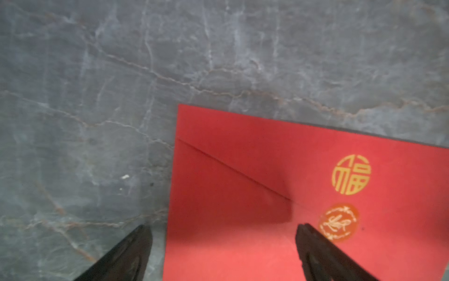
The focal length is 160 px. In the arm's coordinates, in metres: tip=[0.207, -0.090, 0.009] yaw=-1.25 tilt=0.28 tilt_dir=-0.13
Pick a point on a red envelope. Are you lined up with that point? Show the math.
Red envelope: pixel (264, 176)
Where the gripper would land: (222, 226)
Error right in the image ≈ 0.026 m
Error up in the image ≈ 0.029 m
Image right, in the arm's axes = (cos(yaw), sin(yaw)) = (cos(-1.25), sin(-1.25)) = (0.315, -0.949)
Image up, in the arm's axes = (-sin(yaw), cos(yaw)) = (0.949, 0.315)
Move = error right * image right + error up * image up = 0.026 * (0.315, -0.949) + 0.029 * (0.949, 0.315) = (0.036, -0.016) m
Goal = tip + move = (0.207, -0.090) + (0.036, -0.016) = (0.243, -0.106) m
Length of the move = sqrt(0.036^2 + (-0.016)^2) = 0.039 m
Lined up (within 0.02 m)? 0.039 >= 0.02, so no
